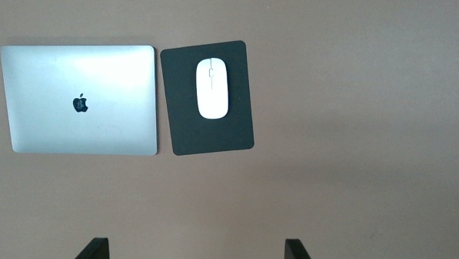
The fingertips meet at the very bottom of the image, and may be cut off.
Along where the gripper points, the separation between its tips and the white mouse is 41 centimetres.
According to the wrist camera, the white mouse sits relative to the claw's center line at 13 centimetres up.
